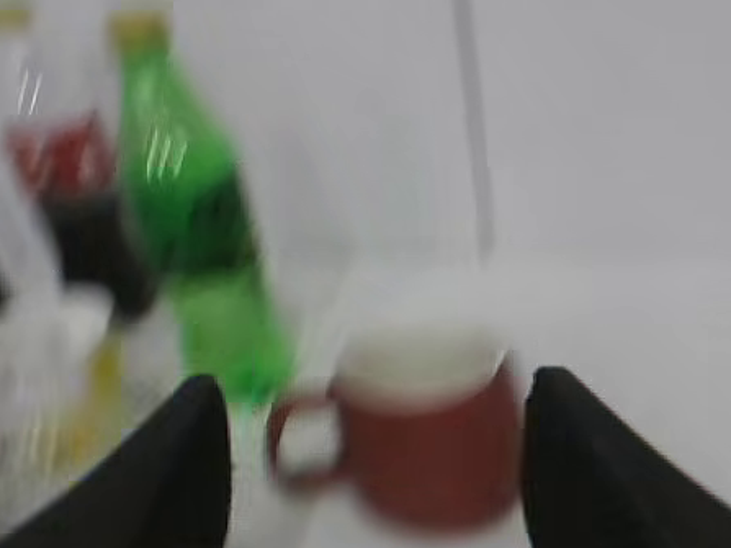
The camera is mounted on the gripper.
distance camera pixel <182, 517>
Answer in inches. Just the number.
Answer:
3.8
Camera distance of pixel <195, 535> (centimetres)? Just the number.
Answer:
10.2
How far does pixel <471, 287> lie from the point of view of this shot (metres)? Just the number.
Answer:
0.481
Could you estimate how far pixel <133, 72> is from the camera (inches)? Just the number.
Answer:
14.9
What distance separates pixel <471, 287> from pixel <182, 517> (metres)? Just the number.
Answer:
0.394
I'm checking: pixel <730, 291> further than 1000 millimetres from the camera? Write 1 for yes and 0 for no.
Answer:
0
